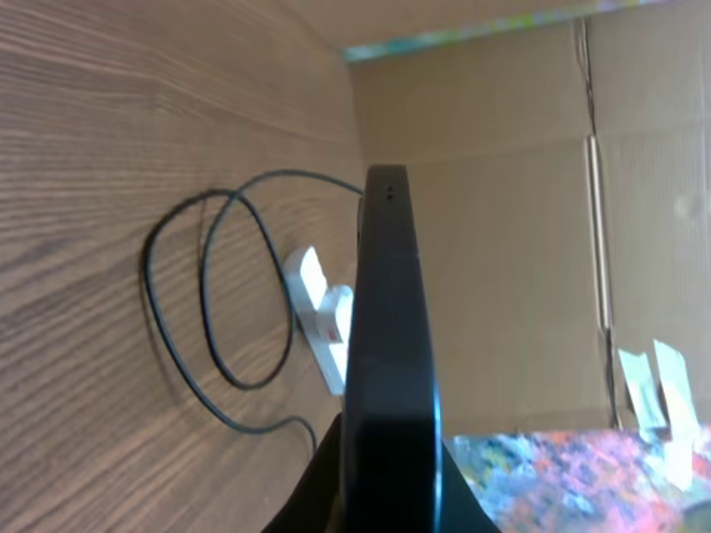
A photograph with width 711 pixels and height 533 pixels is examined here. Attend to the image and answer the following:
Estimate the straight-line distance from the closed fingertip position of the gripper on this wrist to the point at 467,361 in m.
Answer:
0.938

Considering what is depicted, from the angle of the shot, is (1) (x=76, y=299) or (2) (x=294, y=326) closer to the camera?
(1) (x=76, y=299)

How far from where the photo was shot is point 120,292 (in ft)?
0.984

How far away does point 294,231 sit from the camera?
0.569 metres

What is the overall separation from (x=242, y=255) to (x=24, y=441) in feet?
0.785

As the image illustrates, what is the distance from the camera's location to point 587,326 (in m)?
0.917

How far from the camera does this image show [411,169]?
943 mm

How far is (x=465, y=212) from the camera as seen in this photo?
3.059ft

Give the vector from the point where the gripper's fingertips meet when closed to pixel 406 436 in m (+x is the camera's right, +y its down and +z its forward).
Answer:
(0.001, -0.012, -0.032)

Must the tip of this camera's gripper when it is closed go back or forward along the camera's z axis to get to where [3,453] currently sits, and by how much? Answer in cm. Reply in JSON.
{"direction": "forward", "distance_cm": 12.8}

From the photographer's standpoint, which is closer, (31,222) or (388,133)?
(31,222)

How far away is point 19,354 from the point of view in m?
0.235

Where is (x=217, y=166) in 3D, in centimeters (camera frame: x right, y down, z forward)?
(-11.8, -8.6, 42.4)

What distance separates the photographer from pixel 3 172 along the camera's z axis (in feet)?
0.785

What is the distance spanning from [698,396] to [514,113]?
2.166 feet

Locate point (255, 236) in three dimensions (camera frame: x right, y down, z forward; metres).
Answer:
(-0.096, -0.030, 0.478)

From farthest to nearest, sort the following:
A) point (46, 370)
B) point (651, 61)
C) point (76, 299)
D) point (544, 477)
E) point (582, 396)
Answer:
point (544, 477) > point (582, 396) > point (651, 61) > point (76, 299) > point (46, 370)

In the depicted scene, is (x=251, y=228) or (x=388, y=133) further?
(x=388, y=133)

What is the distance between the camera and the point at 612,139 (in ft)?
2.761

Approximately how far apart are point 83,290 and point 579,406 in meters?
0.952

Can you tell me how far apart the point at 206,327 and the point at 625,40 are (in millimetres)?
851

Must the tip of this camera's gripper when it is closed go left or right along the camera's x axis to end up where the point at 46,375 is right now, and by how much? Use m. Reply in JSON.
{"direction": "left", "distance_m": 0.158}

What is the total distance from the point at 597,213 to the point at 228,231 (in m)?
0.721

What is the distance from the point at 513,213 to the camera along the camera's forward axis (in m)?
0.910

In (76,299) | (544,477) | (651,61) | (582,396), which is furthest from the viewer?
(544,477)

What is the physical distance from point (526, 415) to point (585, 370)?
15.4 centimetres

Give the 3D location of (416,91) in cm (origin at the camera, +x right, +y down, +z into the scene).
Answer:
(11.8, -33.5, 91.3)
